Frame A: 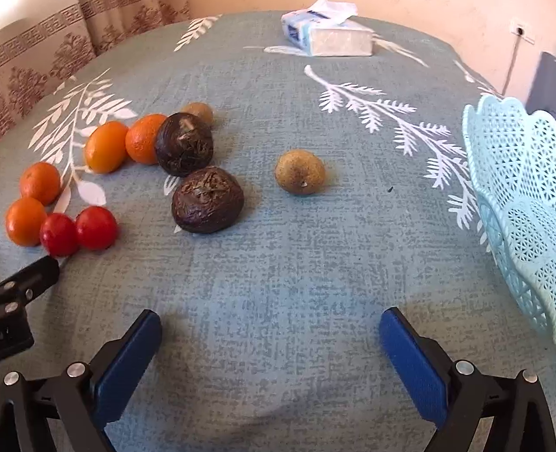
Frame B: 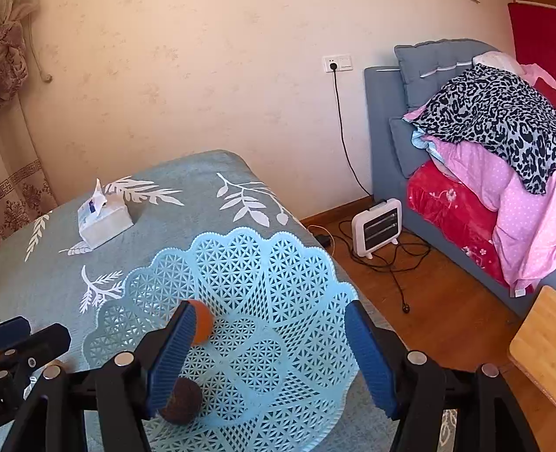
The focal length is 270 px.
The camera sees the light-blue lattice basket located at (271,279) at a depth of 22.9 cm.
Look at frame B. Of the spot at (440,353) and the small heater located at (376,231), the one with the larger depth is the small heater located at (376,231).
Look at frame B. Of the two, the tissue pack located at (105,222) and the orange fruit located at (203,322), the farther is the tissue pack.
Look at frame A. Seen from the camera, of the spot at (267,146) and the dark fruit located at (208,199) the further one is the spot at (267,146).
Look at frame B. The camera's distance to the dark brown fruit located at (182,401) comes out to 14.5 cm.
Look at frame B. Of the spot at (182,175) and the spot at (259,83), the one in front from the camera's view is the spot at (182,175).
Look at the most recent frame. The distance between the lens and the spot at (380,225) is 128.6 cm.
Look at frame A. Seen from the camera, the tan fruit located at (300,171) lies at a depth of 13.9 cm.
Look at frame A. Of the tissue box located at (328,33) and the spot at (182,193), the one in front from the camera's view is the spot at (182,193).
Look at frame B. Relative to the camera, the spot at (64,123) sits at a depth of 84.8 cm.
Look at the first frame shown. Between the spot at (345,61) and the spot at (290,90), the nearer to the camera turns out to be the spot at (290,90).
